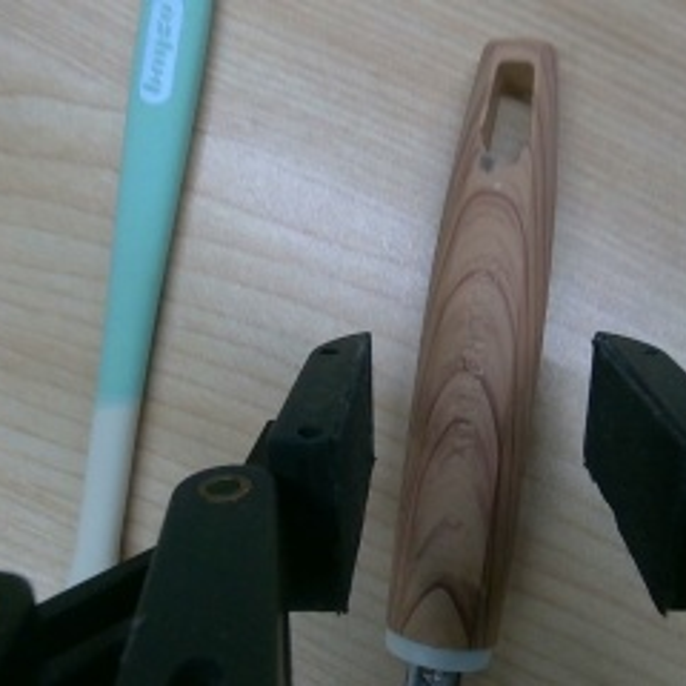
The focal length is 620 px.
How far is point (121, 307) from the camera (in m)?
0.131
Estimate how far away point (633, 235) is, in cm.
13.4
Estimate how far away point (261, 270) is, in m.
0.136
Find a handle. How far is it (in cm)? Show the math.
Position in the image: (484, 315)
Edge pixels: (420, 346), (539, 362)
Size in pixels = √((539 − 420)² + (362 − 346)²) = 120 px
Physical size ≈ 2.3 cm
Depth = focal length × physical size / size in pixels = 620 × 2.3 / 120 = 11.9 cm
